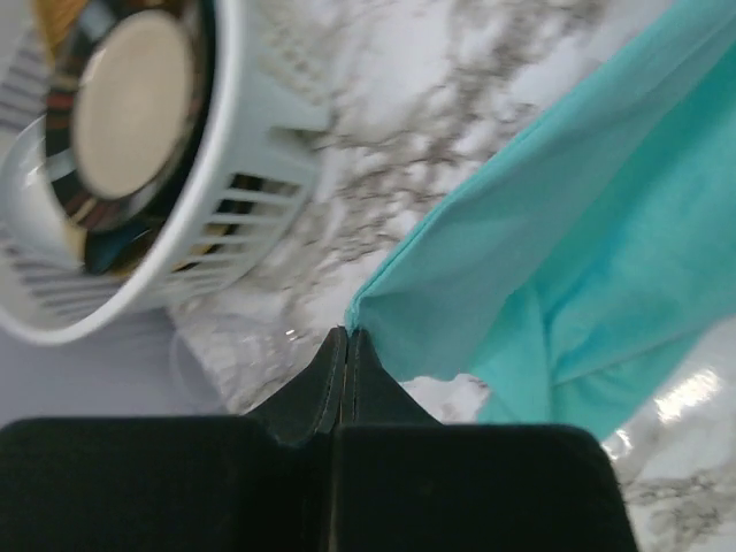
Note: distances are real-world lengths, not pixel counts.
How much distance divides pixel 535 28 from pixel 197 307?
0.435m

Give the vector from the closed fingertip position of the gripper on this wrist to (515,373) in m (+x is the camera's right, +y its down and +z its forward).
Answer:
(0.117, 0.051, 0.193)

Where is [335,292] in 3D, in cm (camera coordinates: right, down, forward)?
(-3.4, 1.1, 43.3)

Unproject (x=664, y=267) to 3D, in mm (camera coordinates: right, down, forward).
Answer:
(197, -9, 299)

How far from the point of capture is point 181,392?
0.516 meters

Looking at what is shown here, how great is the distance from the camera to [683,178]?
29.2 centimetres

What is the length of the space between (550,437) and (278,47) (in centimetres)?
37.2

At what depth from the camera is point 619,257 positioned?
312 millimetres

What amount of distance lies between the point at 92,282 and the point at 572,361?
18.72 inches

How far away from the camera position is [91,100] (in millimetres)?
410

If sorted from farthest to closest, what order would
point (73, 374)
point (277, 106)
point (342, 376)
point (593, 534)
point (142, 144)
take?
point (73, 374) → point (142, 144) → point (277, 106) → point (342, 376) → point (593, 534)

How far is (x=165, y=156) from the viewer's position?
0.348m

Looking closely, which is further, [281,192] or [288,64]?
[281,192]

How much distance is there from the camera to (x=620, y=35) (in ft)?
1.039

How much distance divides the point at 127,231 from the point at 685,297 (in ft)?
1.350

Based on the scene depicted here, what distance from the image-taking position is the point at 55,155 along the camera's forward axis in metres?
0.414

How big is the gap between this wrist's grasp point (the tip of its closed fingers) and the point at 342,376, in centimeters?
4.8

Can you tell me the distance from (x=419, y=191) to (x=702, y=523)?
0.317 meters

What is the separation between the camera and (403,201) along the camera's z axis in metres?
0.398

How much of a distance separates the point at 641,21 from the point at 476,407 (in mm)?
310

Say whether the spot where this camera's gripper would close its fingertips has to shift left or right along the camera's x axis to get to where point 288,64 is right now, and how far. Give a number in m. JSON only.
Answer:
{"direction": "left", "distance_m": 0.059}

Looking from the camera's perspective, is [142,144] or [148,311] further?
[148,311]

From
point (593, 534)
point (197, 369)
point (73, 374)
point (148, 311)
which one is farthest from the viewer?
point (148, 311)

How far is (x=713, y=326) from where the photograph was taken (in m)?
0.297

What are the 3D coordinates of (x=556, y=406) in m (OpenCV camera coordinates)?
(0.138, 0.093, 0.334)

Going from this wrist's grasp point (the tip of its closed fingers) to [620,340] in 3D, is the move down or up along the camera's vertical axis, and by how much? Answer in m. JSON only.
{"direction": "down", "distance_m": 0.023}

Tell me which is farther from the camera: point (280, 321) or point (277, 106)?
point (280, 321)
